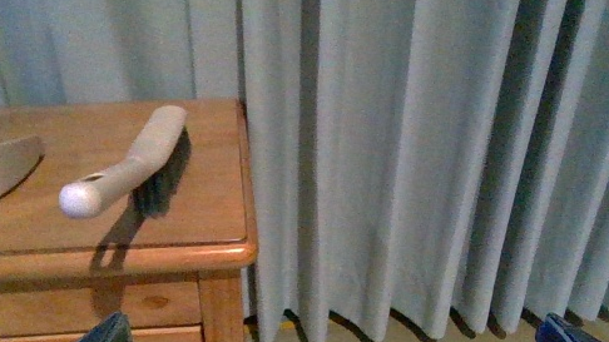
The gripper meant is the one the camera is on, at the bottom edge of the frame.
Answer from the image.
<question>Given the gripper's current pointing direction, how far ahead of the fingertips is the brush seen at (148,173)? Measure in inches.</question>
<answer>12.8</answer>
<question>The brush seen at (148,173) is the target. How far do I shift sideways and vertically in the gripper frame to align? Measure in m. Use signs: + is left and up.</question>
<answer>[+0.133, -0.114]</answer>
